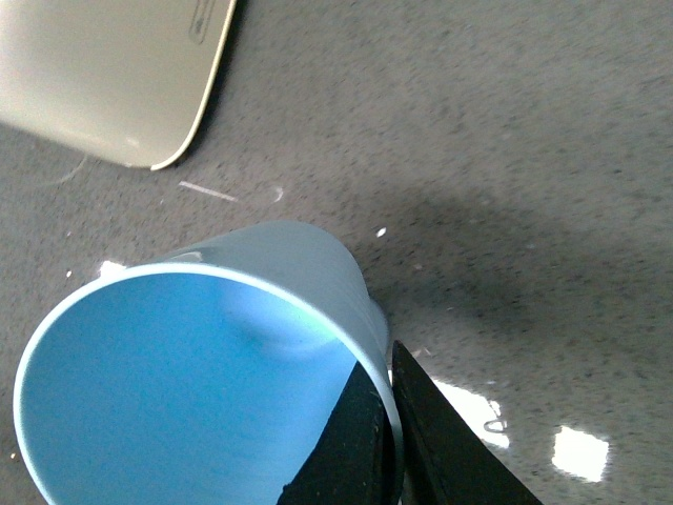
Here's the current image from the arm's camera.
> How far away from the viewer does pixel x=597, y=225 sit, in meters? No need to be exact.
0.23m.
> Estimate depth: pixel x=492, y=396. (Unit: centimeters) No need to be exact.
24cm.
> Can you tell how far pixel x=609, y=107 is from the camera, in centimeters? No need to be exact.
23cm.
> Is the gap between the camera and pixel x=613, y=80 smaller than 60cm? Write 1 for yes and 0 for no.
1
